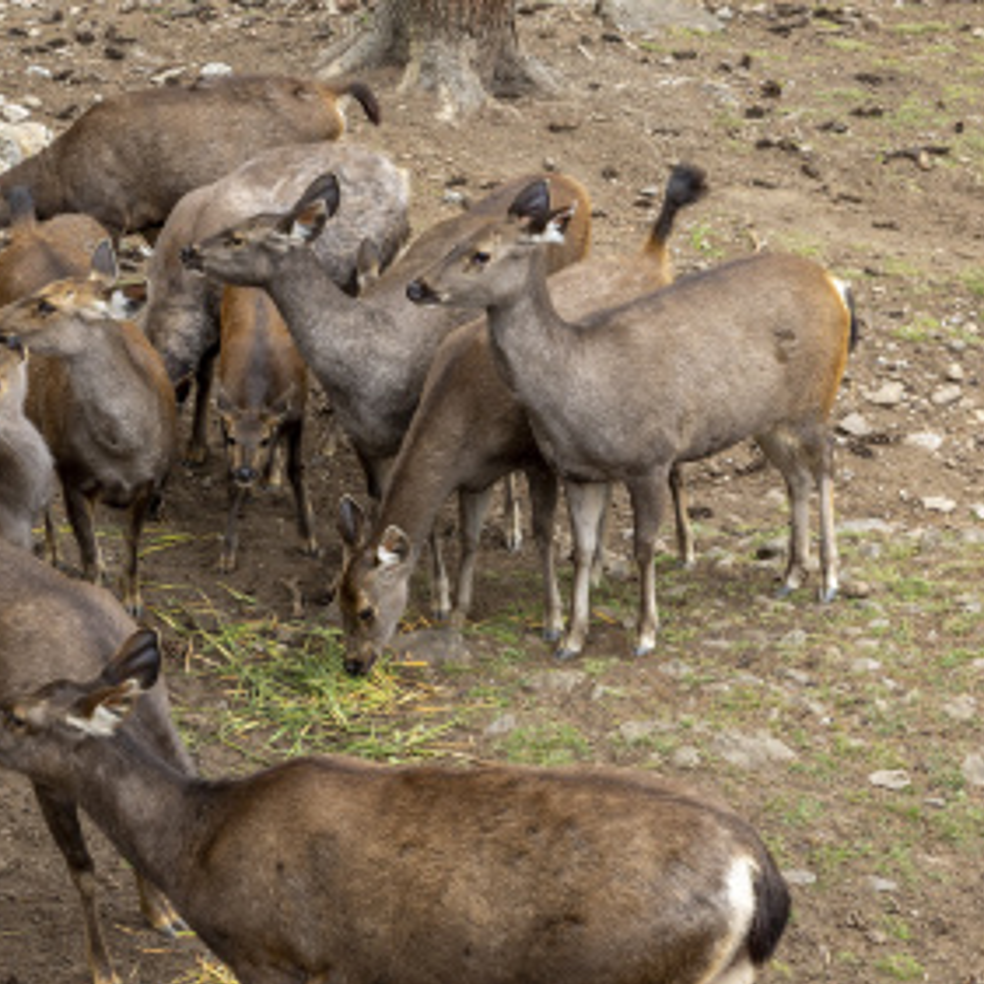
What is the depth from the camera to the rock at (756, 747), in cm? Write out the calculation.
Opposite edges: (716, 751), (795, 751)
Physical size parallel to the image plane ≈ 33.0 cm
Apparent size = 795 − 716 = 79 px
Focal length ≈ 2010 px
Depth = focal length × physical size ÷ apparent size = 2010 × 33.0 ÷ 79 = 839.6 cm
